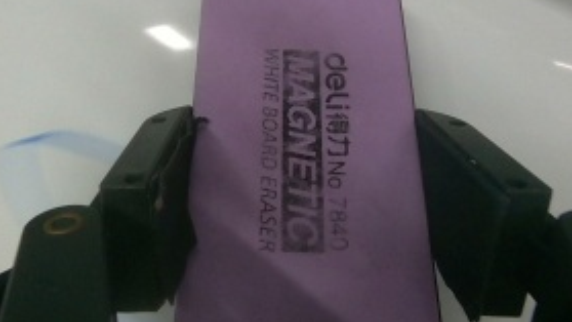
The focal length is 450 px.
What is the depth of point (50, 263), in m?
0.056
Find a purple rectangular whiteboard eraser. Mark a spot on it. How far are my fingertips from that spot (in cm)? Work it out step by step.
Where the fingertips would meet: at (292, 146), depth ~ 11.2 cm
Purple rectangular whiteboard eraser: at (308, 292), depth ~ 7.7 cm
Ahead = object depth - fingertip depth = 7.7 - 11.2 = -3.5 cm
Right of the fingertips ~ 0.0 cm
Down from the fingertips ~ 2.3 cm
Total distance = sqrt(ahead**2 + right**2 + down**2) = sqrt((-3.5)**2 + 0.0**2 + 2.3**2) = 4.2 cm
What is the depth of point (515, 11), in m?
0.142
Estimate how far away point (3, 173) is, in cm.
12.6
